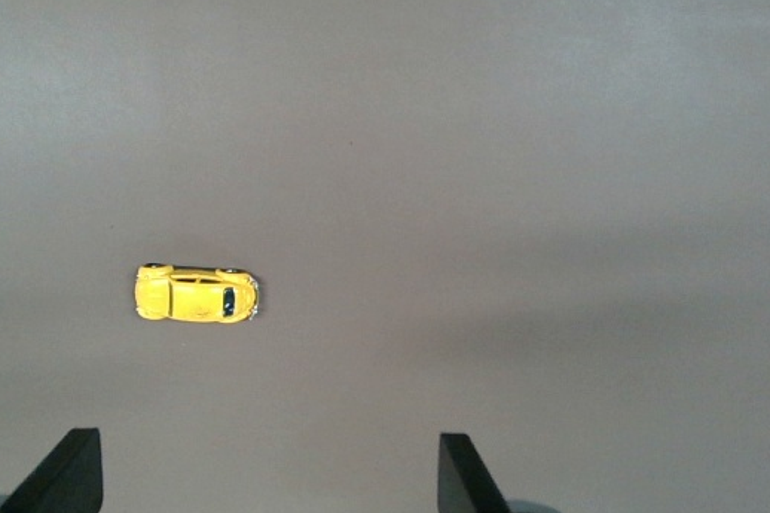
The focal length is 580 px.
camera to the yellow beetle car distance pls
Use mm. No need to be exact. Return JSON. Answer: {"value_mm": 493}
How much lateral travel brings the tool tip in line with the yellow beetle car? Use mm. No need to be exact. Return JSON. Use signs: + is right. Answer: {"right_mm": -110}
